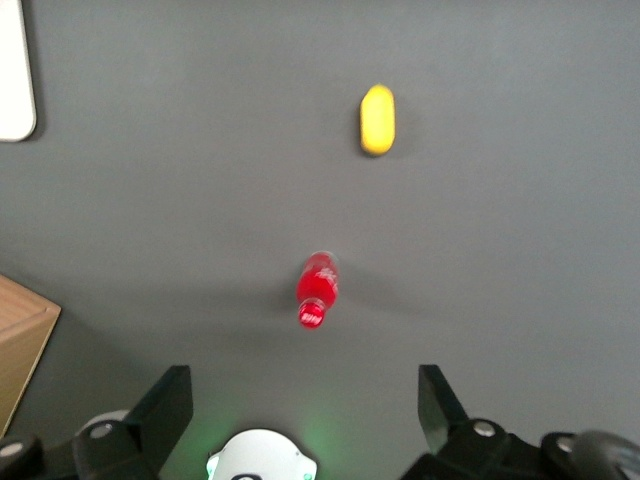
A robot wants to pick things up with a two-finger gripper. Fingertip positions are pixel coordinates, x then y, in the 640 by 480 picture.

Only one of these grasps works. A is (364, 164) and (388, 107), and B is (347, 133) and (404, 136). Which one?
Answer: B

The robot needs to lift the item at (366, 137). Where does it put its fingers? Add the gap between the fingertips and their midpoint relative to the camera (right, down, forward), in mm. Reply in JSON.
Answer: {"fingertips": [[352, 123], [399, 120]], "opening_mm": 63, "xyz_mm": [70, -162, 524]}

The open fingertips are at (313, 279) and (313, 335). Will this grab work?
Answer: Yes

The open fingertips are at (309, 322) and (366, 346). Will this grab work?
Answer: No

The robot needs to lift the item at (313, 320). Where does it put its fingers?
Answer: [[290, 303], [334, 310]]

